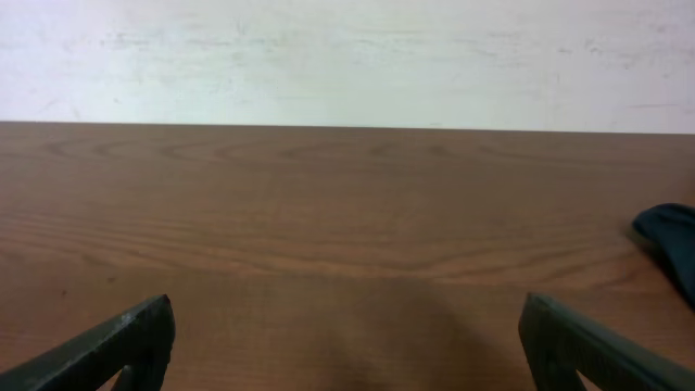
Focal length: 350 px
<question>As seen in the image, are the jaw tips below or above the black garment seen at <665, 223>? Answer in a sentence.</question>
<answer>The jaw tips appear below the black garment seen at <665, 223> in the image.</answer>
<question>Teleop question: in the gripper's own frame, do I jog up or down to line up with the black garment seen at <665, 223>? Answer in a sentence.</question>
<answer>It's down.</answer>
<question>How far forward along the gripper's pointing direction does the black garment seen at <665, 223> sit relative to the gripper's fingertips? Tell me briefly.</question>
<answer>21.8 cm more.</answer>
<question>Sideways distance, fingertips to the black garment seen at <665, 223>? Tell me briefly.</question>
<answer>Close to 30.1 cm right.</answer>
